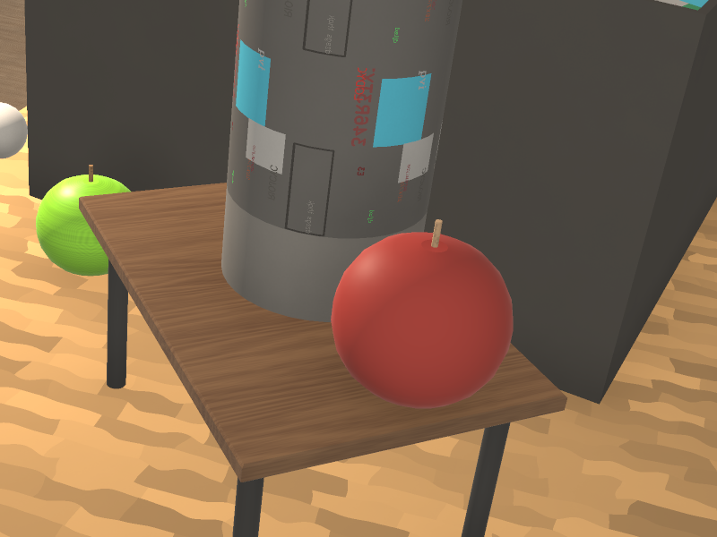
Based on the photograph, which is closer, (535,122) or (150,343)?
(535,122)

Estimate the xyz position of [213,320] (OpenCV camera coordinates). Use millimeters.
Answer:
(-59, 22, 461)

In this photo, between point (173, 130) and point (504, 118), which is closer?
point (504, 118)

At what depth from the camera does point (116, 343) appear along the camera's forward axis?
56.5 centimetres

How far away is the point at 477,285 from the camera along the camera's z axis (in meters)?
0.40

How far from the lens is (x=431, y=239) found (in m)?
0.41

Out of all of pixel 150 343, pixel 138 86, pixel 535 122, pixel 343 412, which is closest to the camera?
pixel 343 412

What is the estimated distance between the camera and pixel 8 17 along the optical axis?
3033 millimetres

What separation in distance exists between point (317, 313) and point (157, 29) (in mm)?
265

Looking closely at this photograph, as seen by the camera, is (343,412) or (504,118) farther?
(504,118)

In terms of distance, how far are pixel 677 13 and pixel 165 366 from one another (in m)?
0.31

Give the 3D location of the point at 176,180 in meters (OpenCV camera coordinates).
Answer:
(-0.113, -0.055, 0.693)

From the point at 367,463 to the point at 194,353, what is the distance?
5.71 inches

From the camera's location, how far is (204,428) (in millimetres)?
559

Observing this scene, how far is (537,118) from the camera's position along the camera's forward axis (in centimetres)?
57.0

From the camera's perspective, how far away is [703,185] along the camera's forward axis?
0.76 metres

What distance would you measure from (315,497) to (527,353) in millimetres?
165

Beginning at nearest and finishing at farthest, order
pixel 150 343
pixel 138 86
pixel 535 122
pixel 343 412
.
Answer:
pixel 343 412 < pixel 535 122 < pixel 150 343 < pixel 138 86

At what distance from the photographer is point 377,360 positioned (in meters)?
0.40

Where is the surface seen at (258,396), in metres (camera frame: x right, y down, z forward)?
(-0.037, 0.048, 0.419)

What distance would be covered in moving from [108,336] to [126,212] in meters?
0.07

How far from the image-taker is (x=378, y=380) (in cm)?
40.0

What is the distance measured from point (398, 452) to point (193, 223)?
153 millimetres
